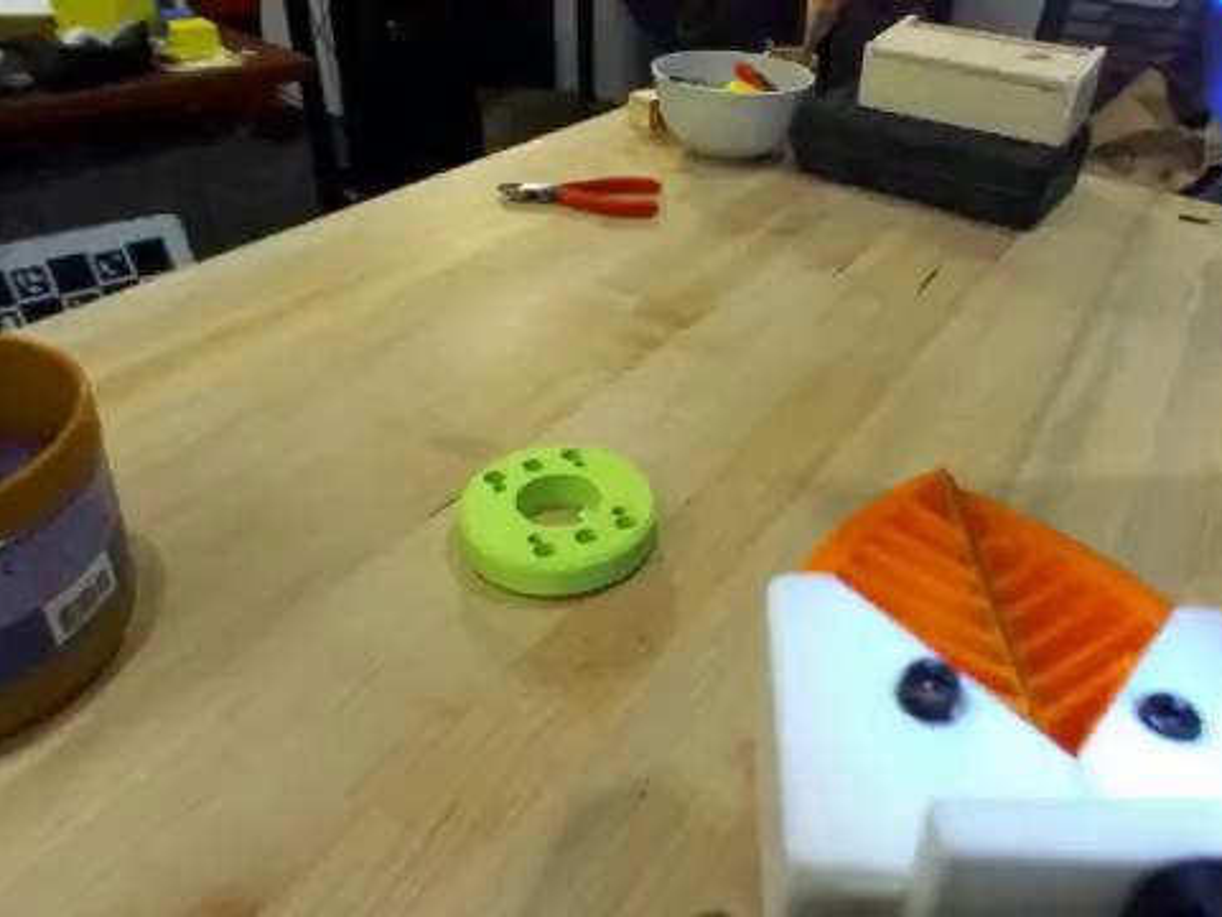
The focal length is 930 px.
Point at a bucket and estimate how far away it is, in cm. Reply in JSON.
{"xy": [8, 561], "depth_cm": 28.9}
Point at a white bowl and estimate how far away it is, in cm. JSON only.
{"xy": [731, 95], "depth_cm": 80.7}
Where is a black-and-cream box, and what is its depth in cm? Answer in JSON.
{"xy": [961, 115], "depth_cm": 79.3}
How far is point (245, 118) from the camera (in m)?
3.66
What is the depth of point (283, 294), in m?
0.60
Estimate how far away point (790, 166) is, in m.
0.88
